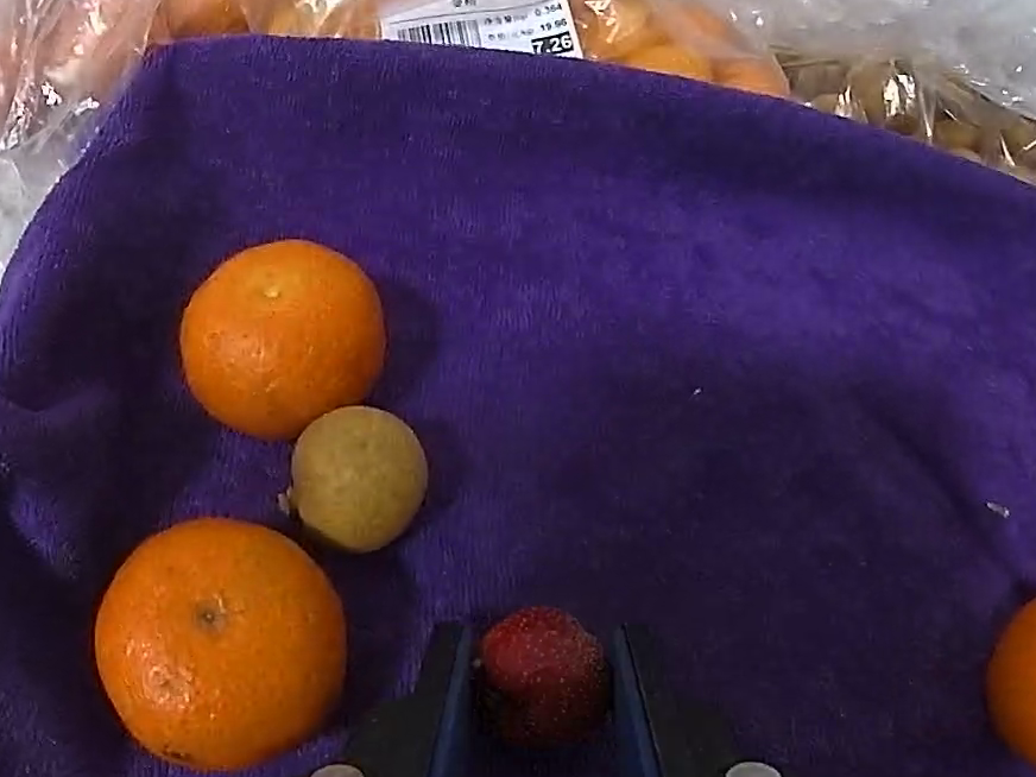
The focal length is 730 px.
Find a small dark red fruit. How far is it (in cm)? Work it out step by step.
Location: (541, 665)
Endpoints: (545, 607), (545, 745)
Size in the image = 745 - 607 = 138 px
Physical size: about 2.3 cm
Distance = focal length * physical size / size in the image = 730 * 2.3 / 138 = 12.2 cm
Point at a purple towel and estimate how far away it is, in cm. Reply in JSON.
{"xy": [719, 366], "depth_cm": 17.1}
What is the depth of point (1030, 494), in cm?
17.4
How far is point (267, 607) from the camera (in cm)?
10.0
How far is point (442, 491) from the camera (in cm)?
14.3
